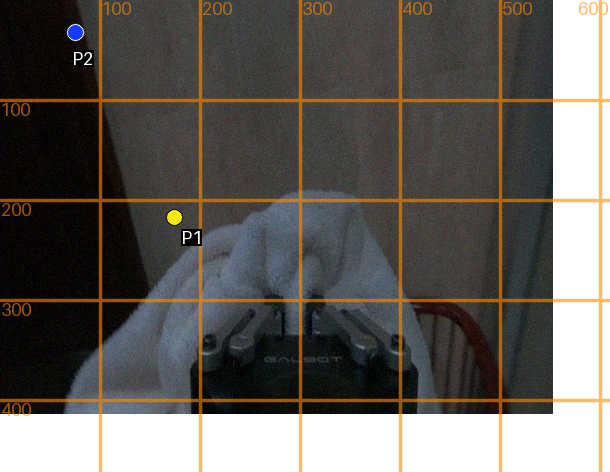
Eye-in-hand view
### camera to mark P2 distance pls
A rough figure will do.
It's about 39 centimetres away.

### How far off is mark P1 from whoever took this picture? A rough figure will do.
Roughly 47 centimetres from the viewpoint.

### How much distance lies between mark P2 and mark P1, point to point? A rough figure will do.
About 24 centimetres, straight-line.

